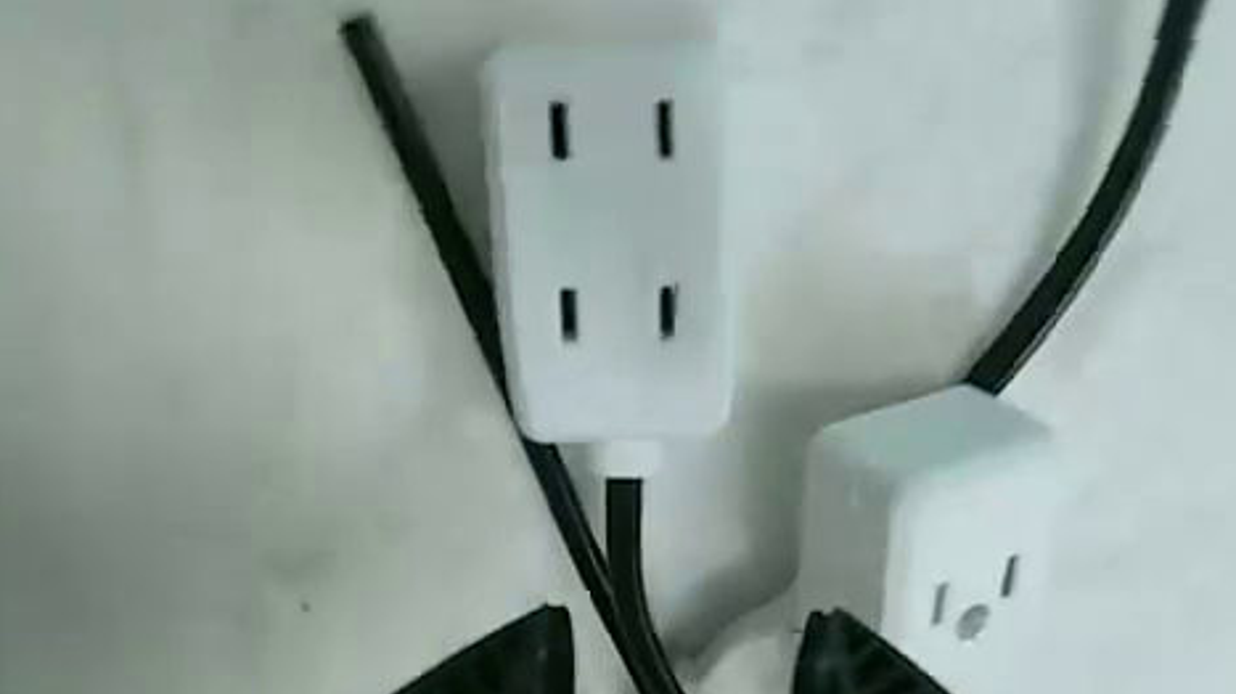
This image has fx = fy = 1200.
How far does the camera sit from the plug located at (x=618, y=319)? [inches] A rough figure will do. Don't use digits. six inches
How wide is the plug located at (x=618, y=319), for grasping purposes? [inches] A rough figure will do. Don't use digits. one inch
